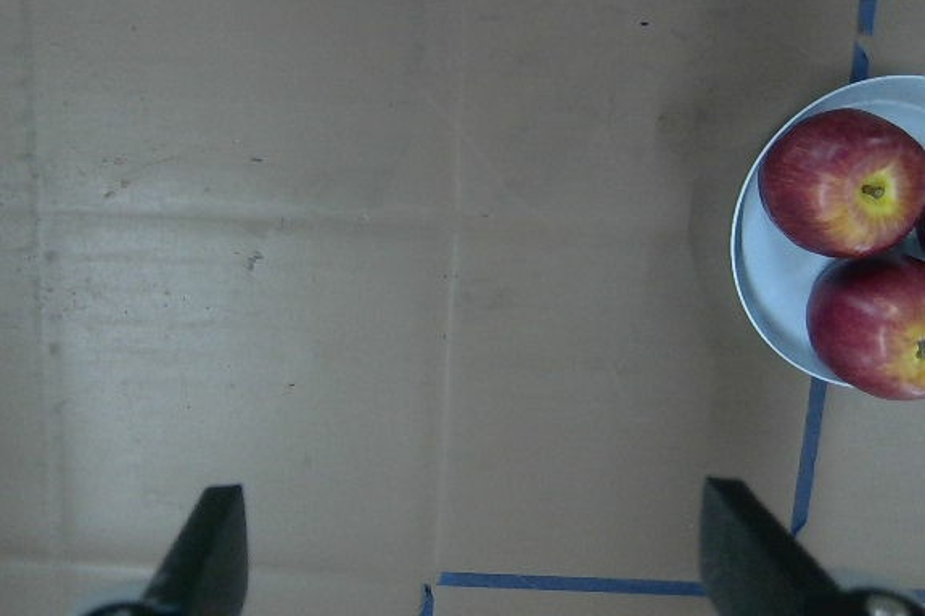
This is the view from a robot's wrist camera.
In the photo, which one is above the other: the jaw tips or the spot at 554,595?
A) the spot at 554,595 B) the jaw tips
B

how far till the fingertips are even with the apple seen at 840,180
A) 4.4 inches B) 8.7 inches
B

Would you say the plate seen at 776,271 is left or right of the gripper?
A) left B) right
B

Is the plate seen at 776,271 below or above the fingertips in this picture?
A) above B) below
A

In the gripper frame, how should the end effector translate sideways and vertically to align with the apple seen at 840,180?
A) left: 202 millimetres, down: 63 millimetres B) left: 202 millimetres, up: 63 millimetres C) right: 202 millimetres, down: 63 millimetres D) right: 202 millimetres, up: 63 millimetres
D

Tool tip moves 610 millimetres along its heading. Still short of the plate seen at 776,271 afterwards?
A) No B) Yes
A

